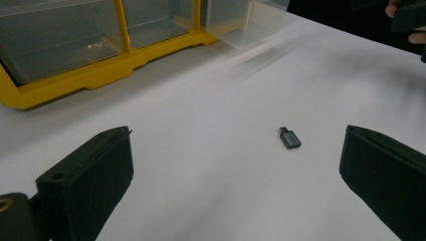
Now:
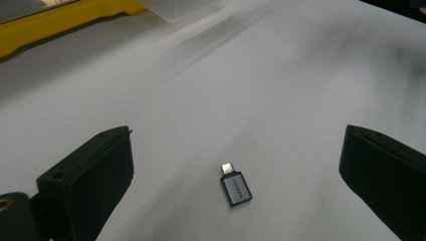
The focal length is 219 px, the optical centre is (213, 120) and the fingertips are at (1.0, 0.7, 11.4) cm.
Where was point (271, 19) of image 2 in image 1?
[301, 49]
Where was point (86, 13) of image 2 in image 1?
[182, 43]
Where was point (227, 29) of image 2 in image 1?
[271, 55]
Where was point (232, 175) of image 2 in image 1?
[287, 132]
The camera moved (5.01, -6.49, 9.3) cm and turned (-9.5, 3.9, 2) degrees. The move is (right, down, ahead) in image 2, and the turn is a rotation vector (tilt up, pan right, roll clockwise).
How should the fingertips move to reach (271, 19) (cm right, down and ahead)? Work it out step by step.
In image 1: (301, 49)
Lens distortion: small, but there's too little parallax to triangulate reliably
Estimated depth ≈ 27.6 cm
Right of the camera ≈ 7.4 cm
Down from the camera ≈ -12.9 cm
Offset = (right, down, depth) − fingertips = (7.4, -12.9, 27.6) − (1.0, 0.7, 11.4) = (6.4, -13.6, 16.2) cm
Is that point where the fingertips would close? no
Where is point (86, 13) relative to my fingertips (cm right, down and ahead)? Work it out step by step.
In image 1: (182, 43)
Lens distortion: small
With the camera's turn undone = (182, 43) rotated by (9.5, -3.9, -2) degrees = (160, -1)
Shift in x = 160 − 86 = 74 px
Pixels from centre = 160 − 213 = -53 px
Depth = (focal length × move right − pixels from centre × move ahead) ÷ shift = (219 × 5.01 − (-53) × 9.3) ÷ 74 = (1097.19 − (-492.9)) ÷ 74 = 1590.09 ÷ 74 = 21.5 cm
Right of the camera ≈ -12.6 cm
Down from the camera ≈ -10.7 cm
Offset = (right, down, depth) − fingertips = (-12.6, -10.7, 21.5) − (1.0, 0.7, 11.4) = (-13.6, -11.4, 10.1) cm
Is that point where the fingertips would close? no
